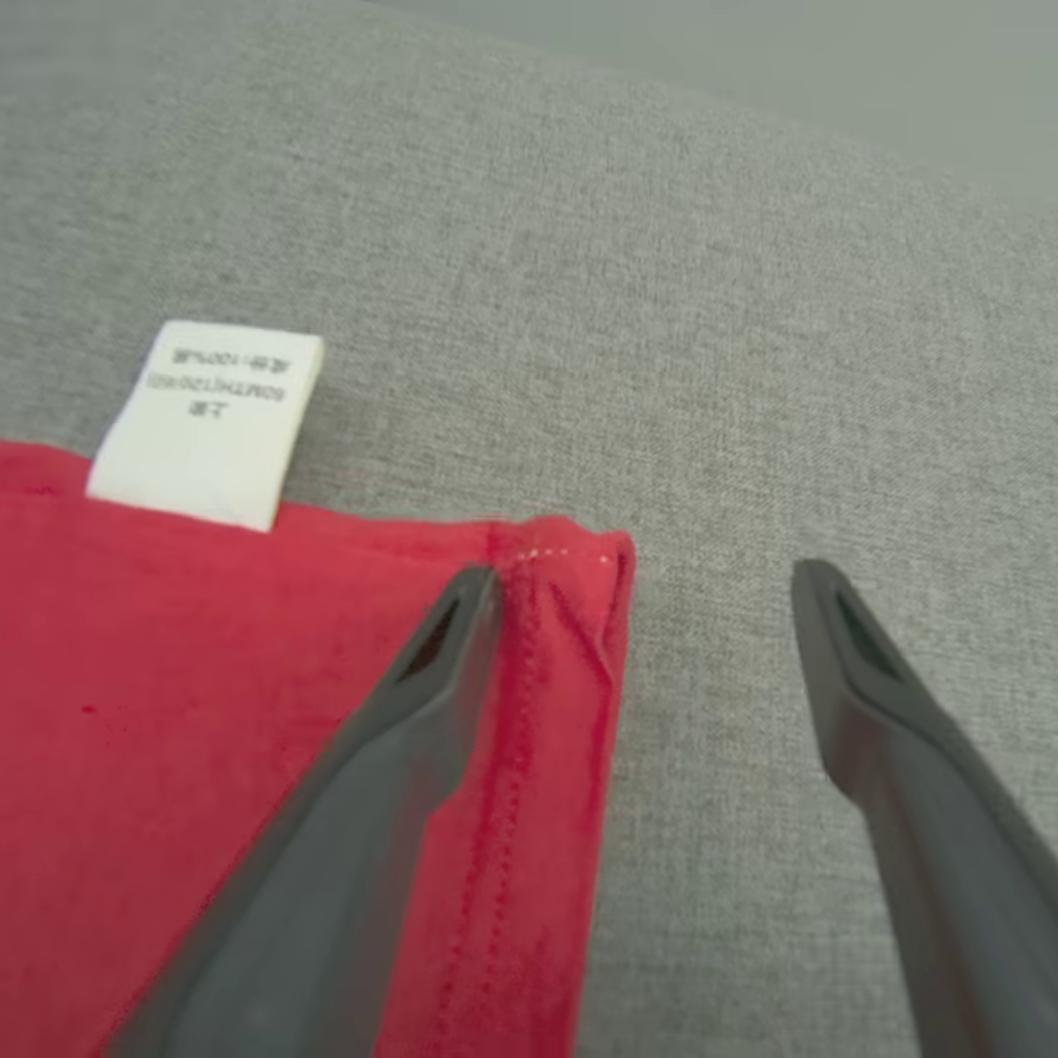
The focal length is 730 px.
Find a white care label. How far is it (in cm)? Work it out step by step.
Pixel: (212, 419)
Edge pixels: (131, 393), (294, 443)
Span in the image = √((294 − 131)² + (443 − 393)²) = 170 px
Physical span ≈ 2.6 cm
Distance from the camera = focal length × physical span / span in the image = 730 × 2.6 / 170 = 11.2 cm
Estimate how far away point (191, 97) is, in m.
0.156
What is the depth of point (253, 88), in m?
0.162
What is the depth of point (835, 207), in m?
0.195
